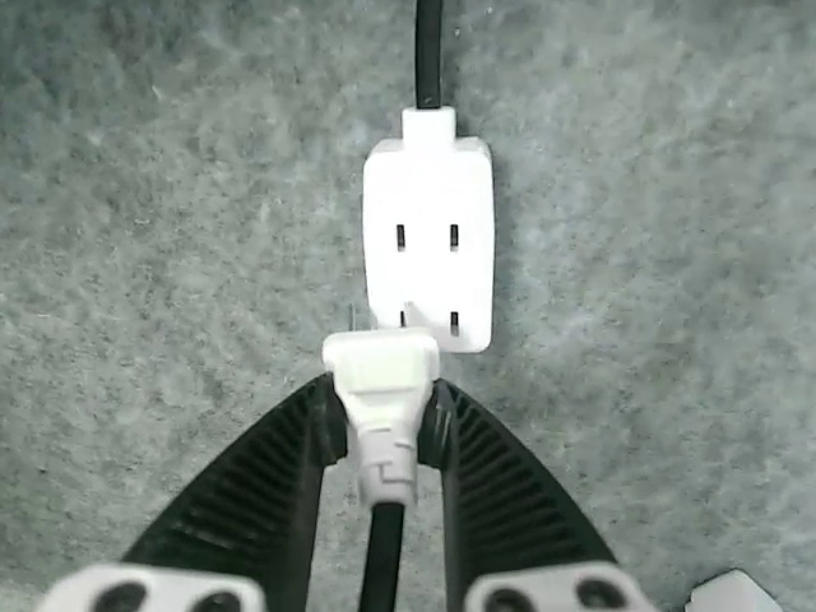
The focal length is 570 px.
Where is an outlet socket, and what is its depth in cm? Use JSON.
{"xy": [430, 244], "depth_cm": 13.1}
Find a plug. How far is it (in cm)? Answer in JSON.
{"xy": [380, 364], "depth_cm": 12.3}
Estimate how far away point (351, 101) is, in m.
0.136
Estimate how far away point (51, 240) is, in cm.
16.0
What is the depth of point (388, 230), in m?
0.131
